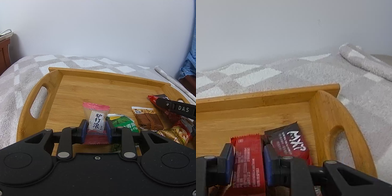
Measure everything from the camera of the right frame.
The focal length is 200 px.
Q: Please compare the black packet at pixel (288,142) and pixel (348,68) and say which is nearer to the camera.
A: black packet at pixel (288,142)
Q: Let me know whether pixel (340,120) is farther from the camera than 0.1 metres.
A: Yes
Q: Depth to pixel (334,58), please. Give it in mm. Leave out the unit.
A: 437
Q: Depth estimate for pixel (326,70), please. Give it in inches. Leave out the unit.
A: 14.9
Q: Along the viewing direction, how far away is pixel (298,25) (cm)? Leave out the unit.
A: 46.1
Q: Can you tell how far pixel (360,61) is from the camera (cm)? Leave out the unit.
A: 37.6
